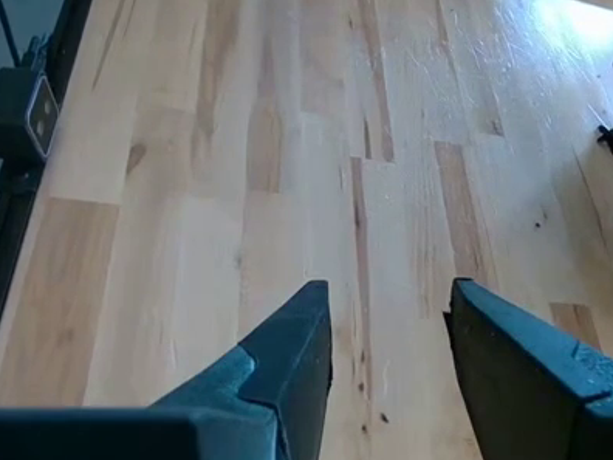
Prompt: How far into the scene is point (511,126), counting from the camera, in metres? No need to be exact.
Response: Approximately 0.52 metres

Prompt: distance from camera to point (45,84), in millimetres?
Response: Approximately 345 millimetres

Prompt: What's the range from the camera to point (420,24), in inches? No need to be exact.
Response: Approximately 22 inches

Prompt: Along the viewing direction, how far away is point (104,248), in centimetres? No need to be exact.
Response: Approximately 35 centimetres

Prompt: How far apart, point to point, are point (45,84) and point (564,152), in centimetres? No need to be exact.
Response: Approximately 48 centimetres

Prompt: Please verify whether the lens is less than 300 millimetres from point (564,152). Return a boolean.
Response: False

